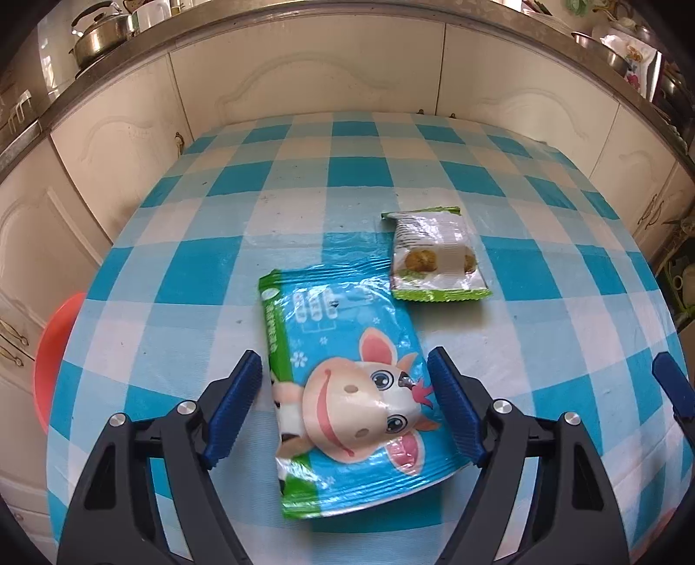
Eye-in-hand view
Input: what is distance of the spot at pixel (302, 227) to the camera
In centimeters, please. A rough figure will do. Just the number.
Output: 18
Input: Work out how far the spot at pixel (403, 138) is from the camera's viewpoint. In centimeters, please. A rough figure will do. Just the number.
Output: 27
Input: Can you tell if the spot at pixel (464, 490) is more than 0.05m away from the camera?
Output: Yes.
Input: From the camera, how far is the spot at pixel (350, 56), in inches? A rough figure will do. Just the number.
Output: 10
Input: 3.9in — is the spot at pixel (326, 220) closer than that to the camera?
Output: No.
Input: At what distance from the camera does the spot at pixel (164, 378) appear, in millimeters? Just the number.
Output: 115
